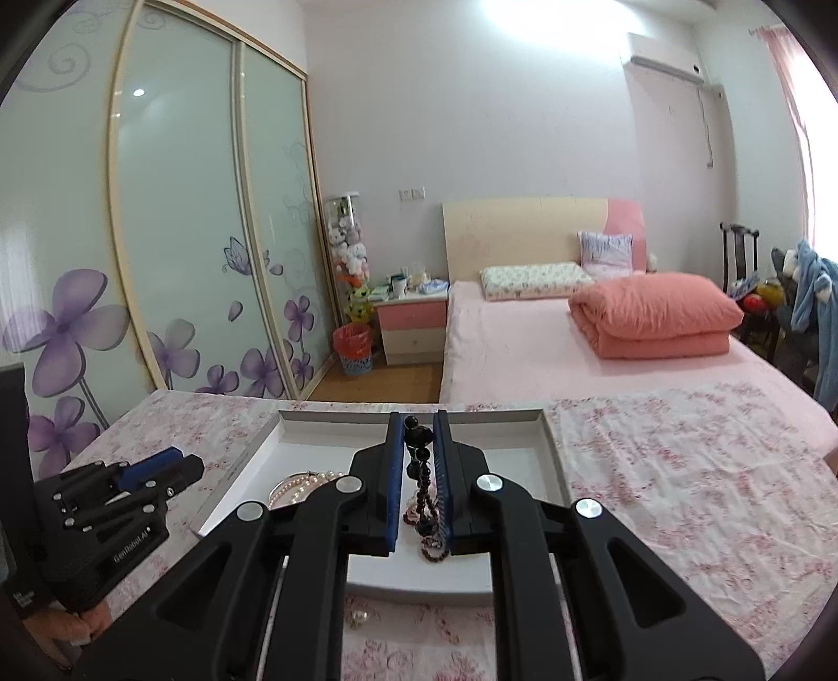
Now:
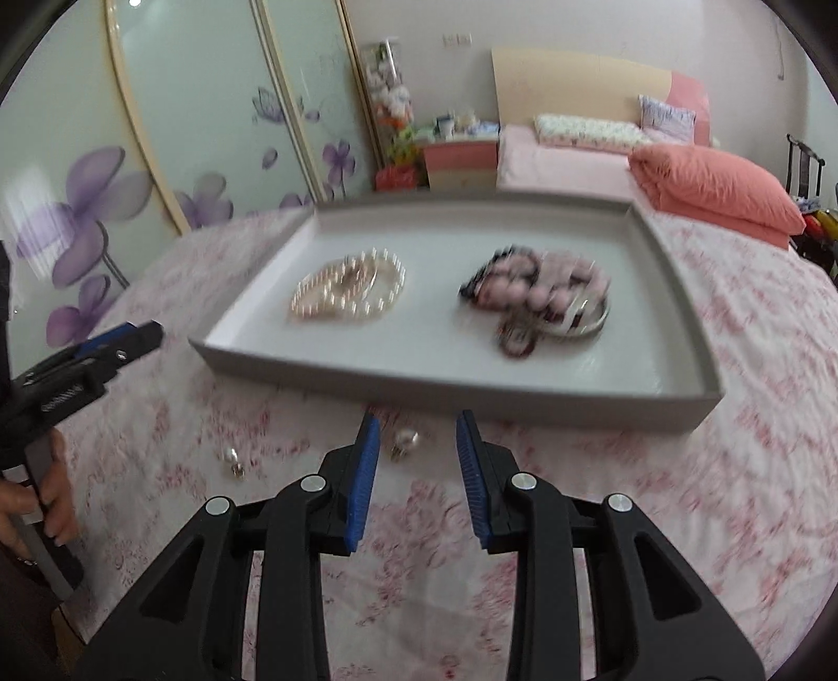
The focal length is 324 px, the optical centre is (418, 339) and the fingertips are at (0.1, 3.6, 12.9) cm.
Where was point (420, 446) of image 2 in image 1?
[369, 620]
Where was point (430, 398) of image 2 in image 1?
[371, 593]
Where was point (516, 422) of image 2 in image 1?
[433, 605]
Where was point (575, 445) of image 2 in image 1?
[477, 616]
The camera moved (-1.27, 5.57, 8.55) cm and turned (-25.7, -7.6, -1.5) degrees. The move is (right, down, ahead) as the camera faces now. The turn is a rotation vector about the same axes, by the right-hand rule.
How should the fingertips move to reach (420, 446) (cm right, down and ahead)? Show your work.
Match in image 1: (369, 620)
Lens distortion: too large to triangulate
Estimated depth ≈ 15.2 cm
Right of the camera ≈ 0.1 cm
Down from the camera ≈ 5.2 cm
Offset = (right, down, depth) - fingertips = (0.1, 5.2, 15.2) - (0.1, 3.6, 12.9) = (0.0, 1.6, 2.3) cm
Would the fingertips close on that exact spot? no
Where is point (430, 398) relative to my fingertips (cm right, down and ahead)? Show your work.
Match in image 1: (371, 593)
Lens distortion: too large to triangulate
Estimated depth ≈ 14.6 cm
Right of the camera = (x - centre x) · depth / focal length = (430 - 418) · 14.6 / 324 = 0.5 cm
Down from the camera = (y - centre y) · depth / focal length = (398 - 339) · 14.6 / 324 = 2.7 cm
Offset = (right, down, depth) - fingertips = (0.5, 2.7, 14.6) - (0.1, 3.6, 12.9) = (0.4, -0.9, 1.7) cm
Would the fingertips close on that exact spot? no
